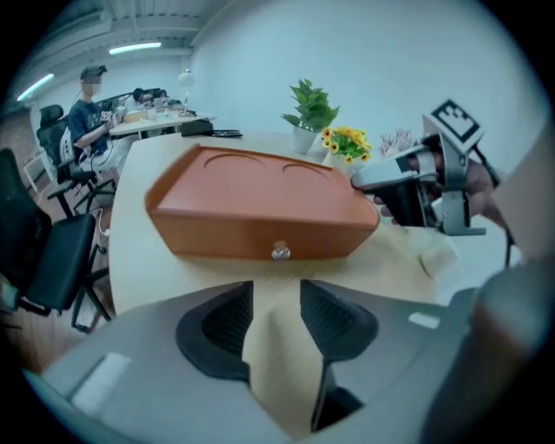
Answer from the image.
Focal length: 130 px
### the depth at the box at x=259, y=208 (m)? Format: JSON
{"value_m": 0.114}

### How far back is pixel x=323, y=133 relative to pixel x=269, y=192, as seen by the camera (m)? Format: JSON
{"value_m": 0.209}

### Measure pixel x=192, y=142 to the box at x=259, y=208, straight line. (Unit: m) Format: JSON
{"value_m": 0.466}

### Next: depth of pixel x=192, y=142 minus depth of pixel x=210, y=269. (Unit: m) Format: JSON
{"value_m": 0.243}

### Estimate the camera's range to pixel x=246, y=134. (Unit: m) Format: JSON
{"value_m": 0.554}

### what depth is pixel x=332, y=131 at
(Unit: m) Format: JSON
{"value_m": 0.354}

